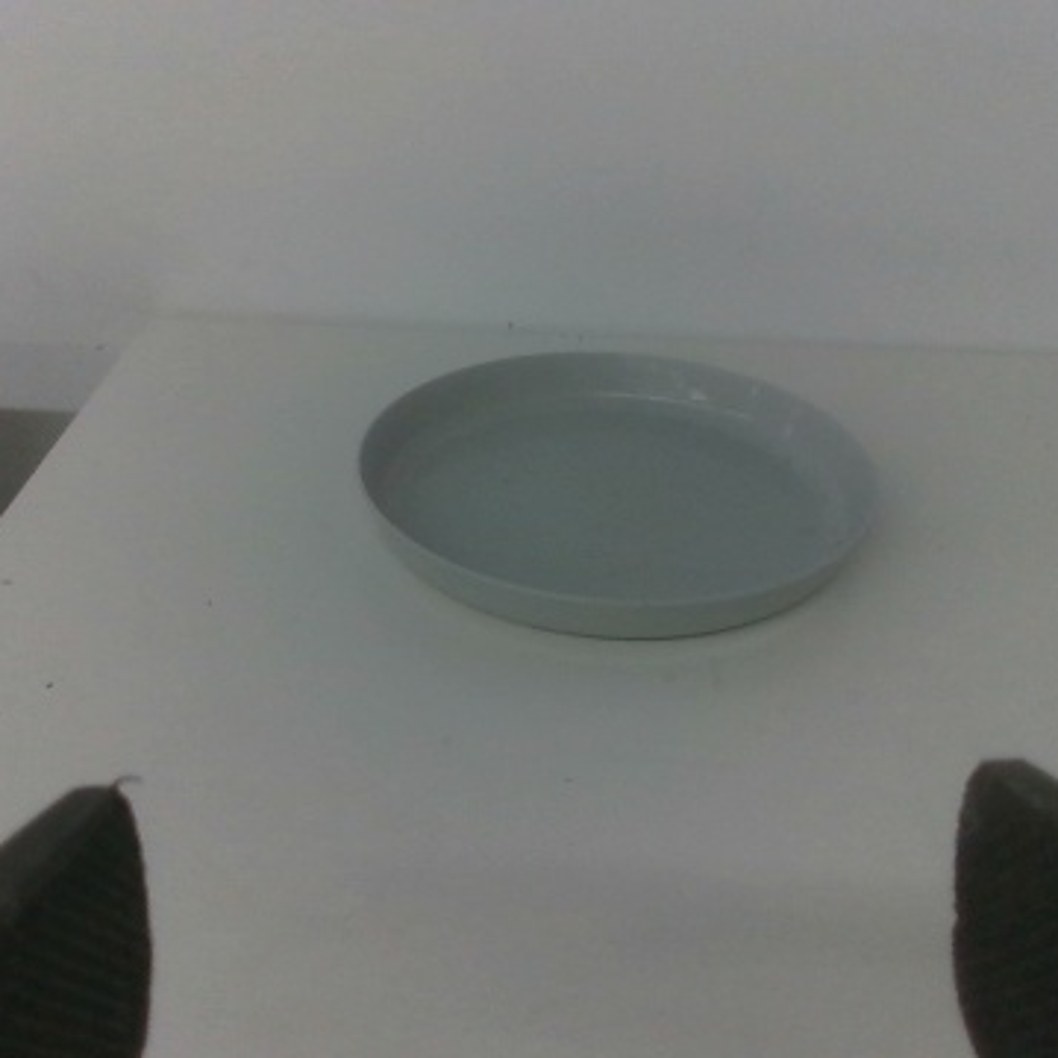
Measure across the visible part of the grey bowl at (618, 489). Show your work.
Real size ~ 17.8 cm
Edges: (364, 483), (877, 509)
Apparent size = sqrt((877 - 364)**2 + (509 - 483)**2) = 514 px
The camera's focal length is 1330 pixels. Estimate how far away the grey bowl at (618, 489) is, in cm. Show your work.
Distance = focal length * real size / apparent size = 1330 * 17.8 / 514 = 46.1 cm
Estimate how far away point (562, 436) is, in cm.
52.1
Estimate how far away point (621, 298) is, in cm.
60.9
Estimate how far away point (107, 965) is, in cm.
10.7
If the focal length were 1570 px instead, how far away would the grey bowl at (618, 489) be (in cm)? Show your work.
Distance = focal length * real size / apparent size = 1570 * 17.8 / 514 = 54.4 cm
